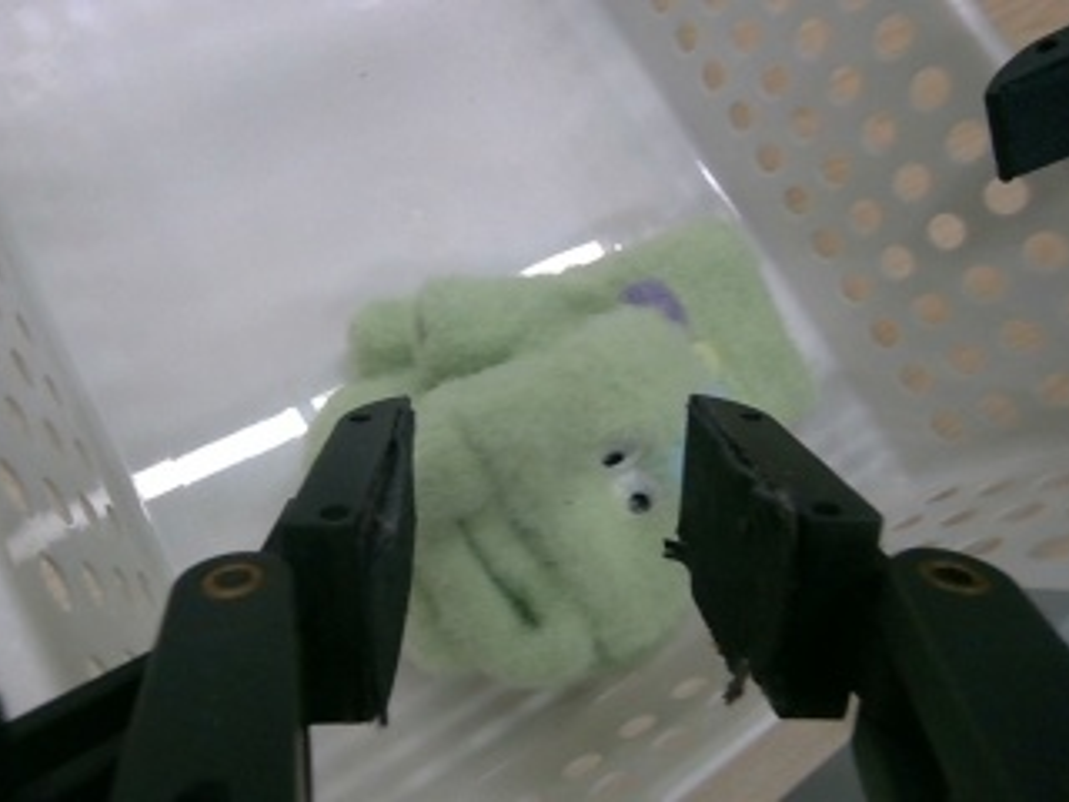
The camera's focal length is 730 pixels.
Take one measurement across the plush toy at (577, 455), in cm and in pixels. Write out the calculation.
Actual size ≈ 8.1 cm
Opposite edges: (489, 279), (667, 634)
Size in pixels = √((667 − 489)² + (634 − 279)²) = 397 px
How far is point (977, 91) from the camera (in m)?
0.161
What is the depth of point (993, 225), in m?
0.170
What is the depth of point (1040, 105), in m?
0.134
